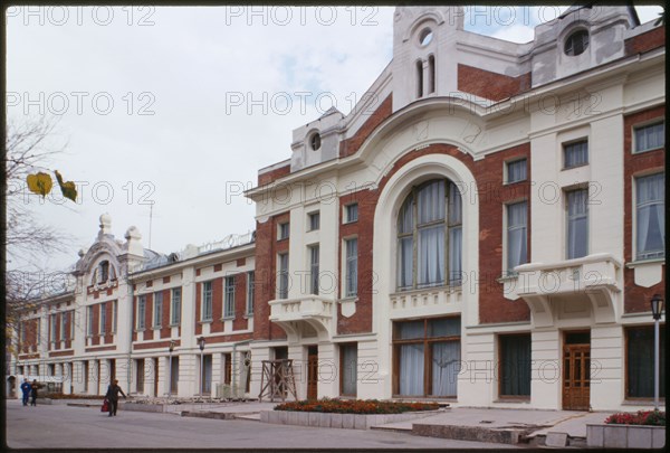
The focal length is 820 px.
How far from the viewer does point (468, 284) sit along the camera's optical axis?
27688mm

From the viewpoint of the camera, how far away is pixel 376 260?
31.3 metres

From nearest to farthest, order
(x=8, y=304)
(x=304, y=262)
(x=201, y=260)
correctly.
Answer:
(x=8, y=304) < (x=304, y=262) < (x=201, y=260)

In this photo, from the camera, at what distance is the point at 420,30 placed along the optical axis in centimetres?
3092

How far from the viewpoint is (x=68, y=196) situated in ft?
17.8

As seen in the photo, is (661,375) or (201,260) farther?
(201,260)

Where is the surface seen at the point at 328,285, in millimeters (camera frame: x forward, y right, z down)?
(33406, -250, 2410)

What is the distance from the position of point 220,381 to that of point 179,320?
5428 millimetres

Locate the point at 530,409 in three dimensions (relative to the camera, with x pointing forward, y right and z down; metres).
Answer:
(24.47, 5.85, 5.46)

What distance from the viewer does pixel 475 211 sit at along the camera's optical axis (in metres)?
27.8

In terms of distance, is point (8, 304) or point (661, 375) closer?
point (8, 304)

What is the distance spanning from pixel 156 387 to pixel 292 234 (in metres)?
15.7

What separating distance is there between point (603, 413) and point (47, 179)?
19628mm

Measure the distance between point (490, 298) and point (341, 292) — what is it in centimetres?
784

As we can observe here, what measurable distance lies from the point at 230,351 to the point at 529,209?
19.3 m

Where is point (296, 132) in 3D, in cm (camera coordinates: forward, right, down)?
(3628, -170, -415)

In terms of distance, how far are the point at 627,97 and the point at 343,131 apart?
13.1 m

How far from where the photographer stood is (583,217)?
2467 cm

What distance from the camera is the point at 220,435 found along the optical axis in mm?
19328

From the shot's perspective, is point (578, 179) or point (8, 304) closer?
point (8, 304)

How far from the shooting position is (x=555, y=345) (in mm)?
24328

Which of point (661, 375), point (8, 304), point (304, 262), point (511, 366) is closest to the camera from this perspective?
point (8, 304)

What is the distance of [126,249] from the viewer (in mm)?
50094
